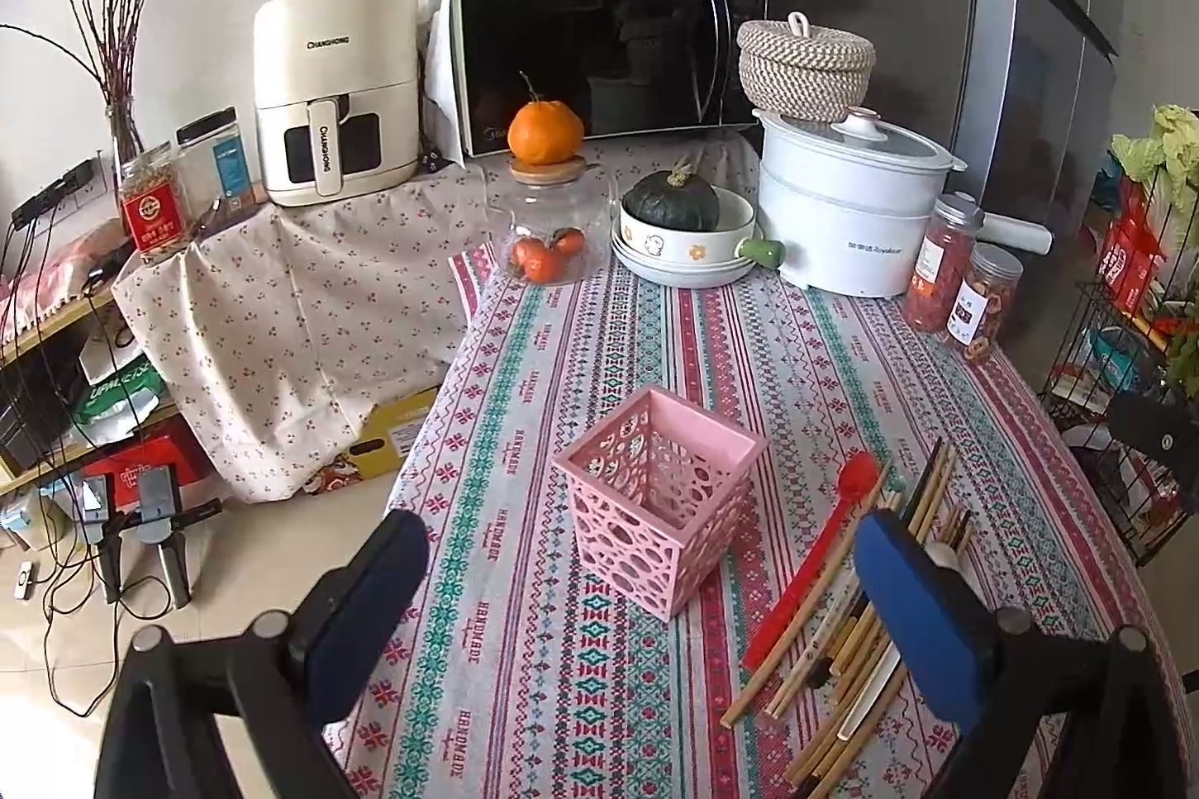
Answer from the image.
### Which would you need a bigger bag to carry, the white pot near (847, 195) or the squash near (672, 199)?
The white pot.

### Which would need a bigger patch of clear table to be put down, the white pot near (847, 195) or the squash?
The white pot.

